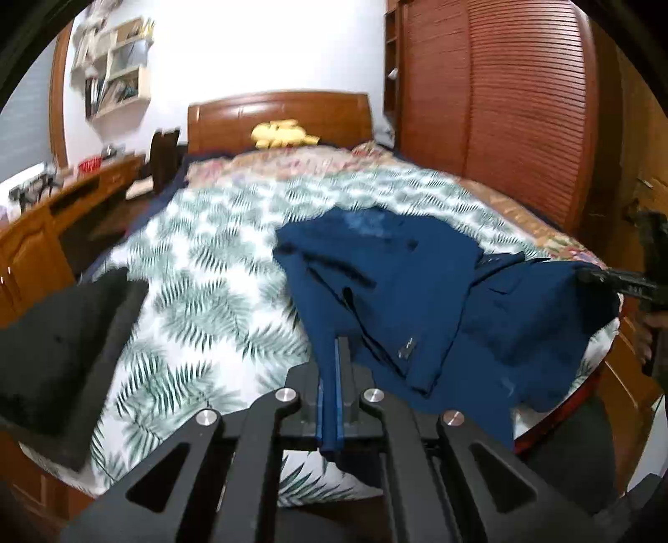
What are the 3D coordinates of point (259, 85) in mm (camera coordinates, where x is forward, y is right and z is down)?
(1530, -568, -1499)

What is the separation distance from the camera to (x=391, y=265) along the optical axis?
1.444 feet

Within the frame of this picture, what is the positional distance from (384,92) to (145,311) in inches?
92.64

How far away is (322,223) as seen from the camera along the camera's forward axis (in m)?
0.607

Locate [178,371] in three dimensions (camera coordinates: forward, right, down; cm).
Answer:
(26.6, -19.5, 11.8)

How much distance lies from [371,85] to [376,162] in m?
1.046

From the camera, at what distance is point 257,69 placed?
1.441m

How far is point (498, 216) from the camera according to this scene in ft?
2.291

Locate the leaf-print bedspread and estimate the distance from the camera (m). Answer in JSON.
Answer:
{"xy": [217, 275], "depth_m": 0.458}

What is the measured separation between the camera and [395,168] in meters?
1.158

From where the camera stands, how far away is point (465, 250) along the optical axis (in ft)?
1.430

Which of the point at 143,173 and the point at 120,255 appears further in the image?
the point at 143,173

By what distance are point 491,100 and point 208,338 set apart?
1.378 meters

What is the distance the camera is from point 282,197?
2.780ft

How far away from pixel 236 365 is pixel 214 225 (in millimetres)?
497

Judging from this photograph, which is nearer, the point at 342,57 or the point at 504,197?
the point at 504,197

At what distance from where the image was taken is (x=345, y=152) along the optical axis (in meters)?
1.627

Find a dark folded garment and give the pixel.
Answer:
(54,342)

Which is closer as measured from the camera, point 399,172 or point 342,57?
point 399,172

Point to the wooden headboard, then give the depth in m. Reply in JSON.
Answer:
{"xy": [279, 117], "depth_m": 1.635}

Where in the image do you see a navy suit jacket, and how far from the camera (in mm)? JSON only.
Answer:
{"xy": [400, 292], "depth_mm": 359}
